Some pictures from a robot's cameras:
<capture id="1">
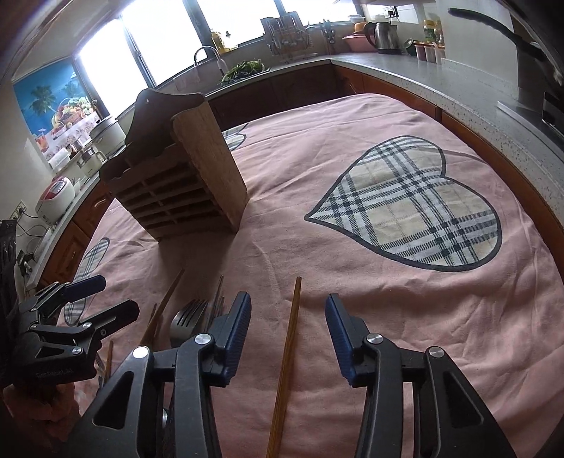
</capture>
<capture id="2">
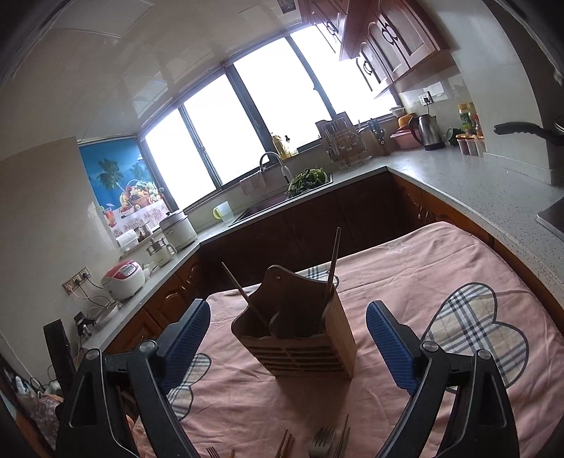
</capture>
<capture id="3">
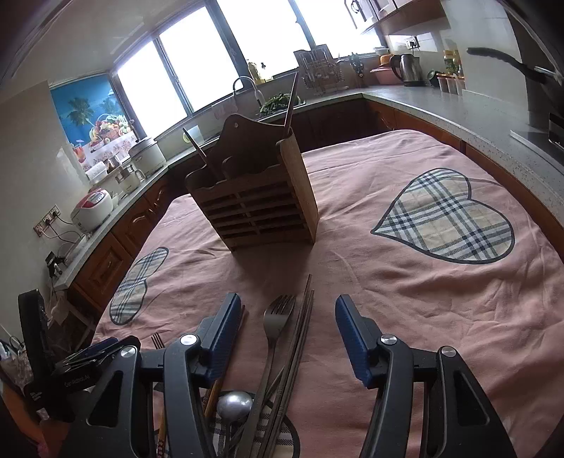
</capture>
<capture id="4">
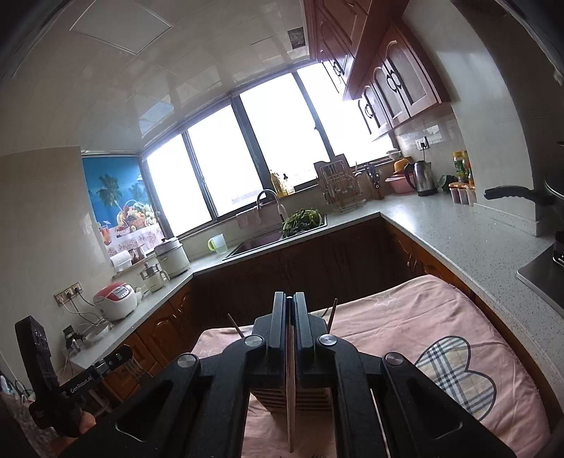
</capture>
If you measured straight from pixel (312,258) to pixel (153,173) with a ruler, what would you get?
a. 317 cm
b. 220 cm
b
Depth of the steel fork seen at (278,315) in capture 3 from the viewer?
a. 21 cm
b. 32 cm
a
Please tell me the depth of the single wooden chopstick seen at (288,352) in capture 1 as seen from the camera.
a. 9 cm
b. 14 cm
b
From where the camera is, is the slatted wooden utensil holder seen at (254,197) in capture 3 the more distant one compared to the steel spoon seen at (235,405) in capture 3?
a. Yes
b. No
a
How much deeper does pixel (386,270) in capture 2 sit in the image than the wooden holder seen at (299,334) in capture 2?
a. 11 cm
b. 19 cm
b
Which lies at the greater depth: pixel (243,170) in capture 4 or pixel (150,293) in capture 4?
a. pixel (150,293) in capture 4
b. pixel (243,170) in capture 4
b
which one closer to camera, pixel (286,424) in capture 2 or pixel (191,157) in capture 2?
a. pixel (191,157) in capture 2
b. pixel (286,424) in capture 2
b
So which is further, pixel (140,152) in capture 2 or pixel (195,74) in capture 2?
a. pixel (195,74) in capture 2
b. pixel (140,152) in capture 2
b
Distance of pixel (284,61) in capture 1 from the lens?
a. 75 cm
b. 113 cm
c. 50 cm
b
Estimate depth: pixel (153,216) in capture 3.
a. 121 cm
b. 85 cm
a
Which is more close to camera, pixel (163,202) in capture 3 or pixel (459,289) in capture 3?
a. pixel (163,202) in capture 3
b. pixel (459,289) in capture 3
b
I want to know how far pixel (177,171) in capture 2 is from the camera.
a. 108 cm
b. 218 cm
b
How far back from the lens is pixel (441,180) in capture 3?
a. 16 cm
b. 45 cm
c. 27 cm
c
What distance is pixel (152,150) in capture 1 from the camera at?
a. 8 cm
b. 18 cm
b
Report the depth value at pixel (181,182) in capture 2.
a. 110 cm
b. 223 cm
b
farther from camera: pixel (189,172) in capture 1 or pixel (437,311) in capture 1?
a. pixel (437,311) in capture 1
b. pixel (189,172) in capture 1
b
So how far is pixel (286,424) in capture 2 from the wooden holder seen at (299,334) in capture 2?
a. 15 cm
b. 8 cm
a
